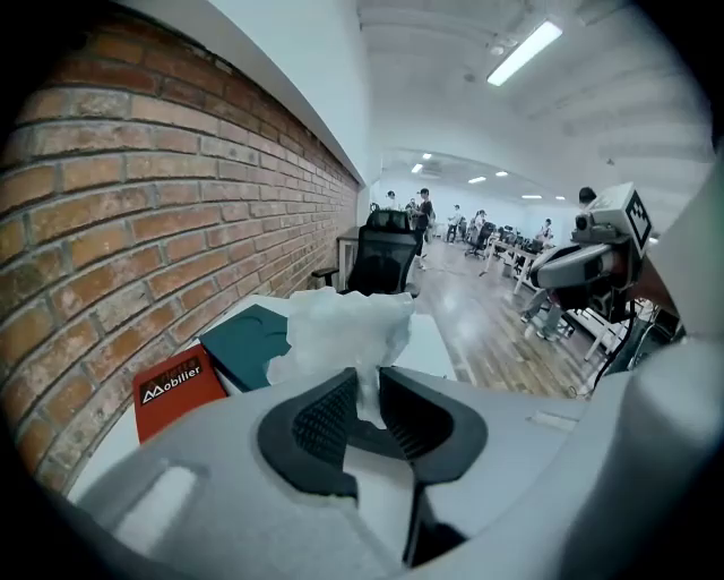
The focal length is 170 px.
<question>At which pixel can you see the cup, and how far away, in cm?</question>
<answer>I can't tell, because I don't see any cup.</answer>
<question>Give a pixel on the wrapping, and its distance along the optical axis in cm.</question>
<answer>(344, 329), 11 cm</answer>
